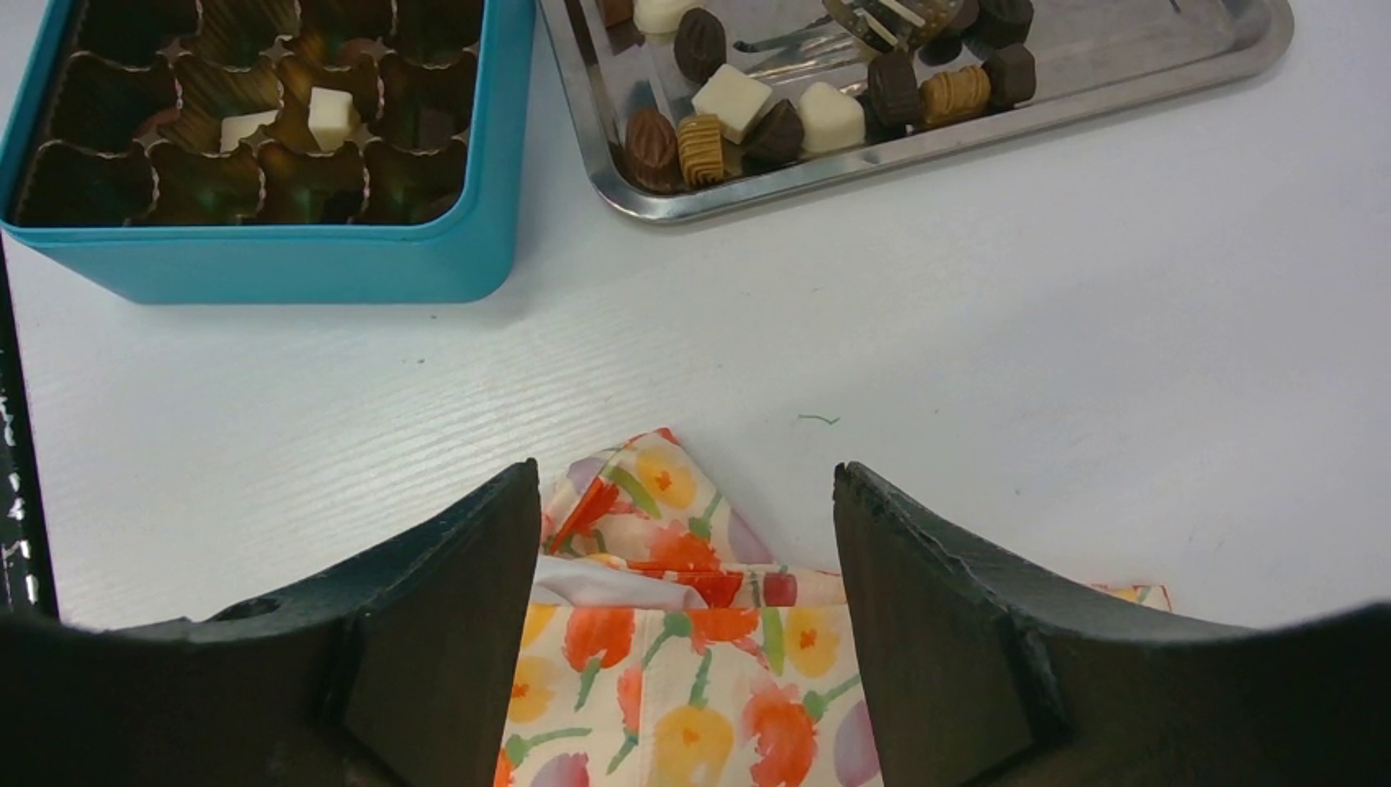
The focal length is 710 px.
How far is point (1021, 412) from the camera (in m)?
0.296
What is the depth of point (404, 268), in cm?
27.8
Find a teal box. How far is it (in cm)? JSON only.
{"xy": [437, 261], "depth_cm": 27.6}
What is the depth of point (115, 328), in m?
0.312
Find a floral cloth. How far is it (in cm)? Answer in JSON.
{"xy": [668, 697], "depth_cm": 24.4}
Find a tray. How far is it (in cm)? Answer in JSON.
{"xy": [1127, 53], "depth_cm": 34.6}
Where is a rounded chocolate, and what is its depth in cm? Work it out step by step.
Location: (697, 45)
Endpoints: (673, 45), (725, 45)
Apparent span = 725 − 673 = 52 px
Actual span ≈ 2.5 cm
Depth = focal length × actual span / apparent span = 710 × 2.5 / 52 = 34.1 cm
